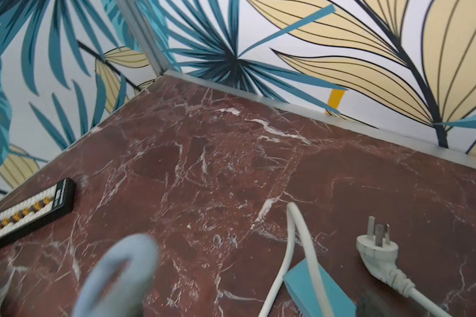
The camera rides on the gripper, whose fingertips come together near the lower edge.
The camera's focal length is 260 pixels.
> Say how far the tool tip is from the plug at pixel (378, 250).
~0.188 meters
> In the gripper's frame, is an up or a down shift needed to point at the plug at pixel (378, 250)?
down
